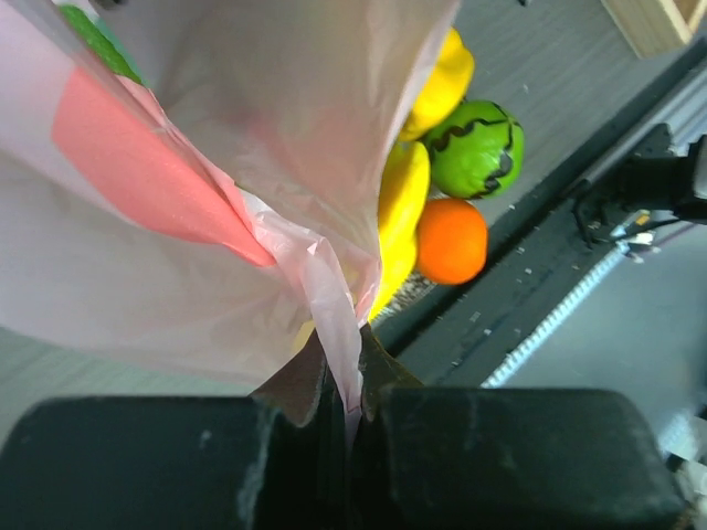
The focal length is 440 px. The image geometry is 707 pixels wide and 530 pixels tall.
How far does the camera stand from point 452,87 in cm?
32.1

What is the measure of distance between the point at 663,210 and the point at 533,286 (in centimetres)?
17.4

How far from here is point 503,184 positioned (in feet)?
1.15

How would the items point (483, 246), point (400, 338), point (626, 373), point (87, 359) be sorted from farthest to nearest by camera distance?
point (626, 373) > point (400, 338) > point (483, 246) > point (87, 359)

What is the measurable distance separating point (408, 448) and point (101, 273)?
317 millimetres

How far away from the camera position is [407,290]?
40.0 centimetres

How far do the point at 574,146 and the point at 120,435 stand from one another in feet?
1.86

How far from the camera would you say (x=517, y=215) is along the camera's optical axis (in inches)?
19.20

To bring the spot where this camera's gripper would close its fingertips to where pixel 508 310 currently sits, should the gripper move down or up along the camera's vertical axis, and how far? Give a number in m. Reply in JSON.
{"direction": "down", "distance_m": 0.031}

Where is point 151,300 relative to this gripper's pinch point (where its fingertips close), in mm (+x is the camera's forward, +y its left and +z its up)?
(156, 140, -5)

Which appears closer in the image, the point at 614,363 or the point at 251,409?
the point at 251,409

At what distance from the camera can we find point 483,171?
337 millimetres

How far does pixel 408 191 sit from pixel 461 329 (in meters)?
0.21

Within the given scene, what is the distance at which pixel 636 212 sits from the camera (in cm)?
53.2

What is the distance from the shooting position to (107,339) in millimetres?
305

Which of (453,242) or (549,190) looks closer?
(453,242)

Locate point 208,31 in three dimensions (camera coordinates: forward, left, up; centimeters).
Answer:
(30.2, 10.3, 16.6)

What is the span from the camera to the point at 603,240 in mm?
527

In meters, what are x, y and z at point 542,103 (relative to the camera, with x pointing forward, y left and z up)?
(0.469, -0.205, 0.179)

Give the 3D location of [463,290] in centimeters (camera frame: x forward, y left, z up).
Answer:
(46.4, -11.6, -2.5)

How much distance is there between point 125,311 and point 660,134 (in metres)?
0.64

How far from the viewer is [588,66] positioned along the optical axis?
0.49 meters

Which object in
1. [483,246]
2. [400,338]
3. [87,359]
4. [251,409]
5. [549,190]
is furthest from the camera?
[549,190]

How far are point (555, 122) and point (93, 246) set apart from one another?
469 millimetres

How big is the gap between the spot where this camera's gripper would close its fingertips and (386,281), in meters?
0.18

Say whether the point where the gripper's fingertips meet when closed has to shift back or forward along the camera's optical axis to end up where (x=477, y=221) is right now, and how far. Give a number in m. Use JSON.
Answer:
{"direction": "forward", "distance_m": 0.205}

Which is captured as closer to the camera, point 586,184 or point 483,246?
point 483,246
